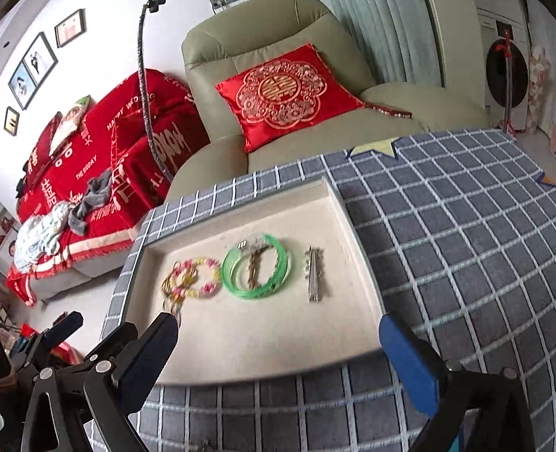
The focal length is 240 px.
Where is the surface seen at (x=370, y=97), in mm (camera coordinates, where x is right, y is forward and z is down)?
(324, 714, -462)

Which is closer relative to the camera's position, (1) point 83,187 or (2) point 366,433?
(2) point 366,433

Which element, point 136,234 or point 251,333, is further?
point 136,234

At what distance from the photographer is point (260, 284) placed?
247mm

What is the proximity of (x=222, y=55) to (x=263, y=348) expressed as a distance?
1.092m

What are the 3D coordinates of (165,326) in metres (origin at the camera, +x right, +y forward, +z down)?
(-0.051, 0.093, 0.044)

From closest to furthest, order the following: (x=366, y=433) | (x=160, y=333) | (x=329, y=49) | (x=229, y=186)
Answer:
(x=160, y=333)
(x=366, y=433)
(x=229, y=186)
(x=329, y=49)

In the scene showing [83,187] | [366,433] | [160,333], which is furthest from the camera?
[83,187]

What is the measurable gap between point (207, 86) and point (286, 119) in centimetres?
45.2

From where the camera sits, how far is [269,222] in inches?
12.17

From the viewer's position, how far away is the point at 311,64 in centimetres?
72.5

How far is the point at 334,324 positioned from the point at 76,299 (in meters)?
2.170

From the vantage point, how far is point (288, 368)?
178mm

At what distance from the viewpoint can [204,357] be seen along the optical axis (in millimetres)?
208

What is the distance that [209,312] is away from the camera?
0.244m

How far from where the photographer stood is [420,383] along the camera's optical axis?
61mm

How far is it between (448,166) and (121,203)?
96.6 centimetres

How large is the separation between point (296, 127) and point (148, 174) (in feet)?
1.756

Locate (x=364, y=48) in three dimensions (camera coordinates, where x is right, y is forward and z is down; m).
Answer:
(0.415, 0.873, -0.873)

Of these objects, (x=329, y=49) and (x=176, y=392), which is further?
(x=329, y=49)

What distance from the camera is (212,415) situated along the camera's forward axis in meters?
0.164

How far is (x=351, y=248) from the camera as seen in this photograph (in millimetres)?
238

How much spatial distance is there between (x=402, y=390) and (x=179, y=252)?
32.8 cm
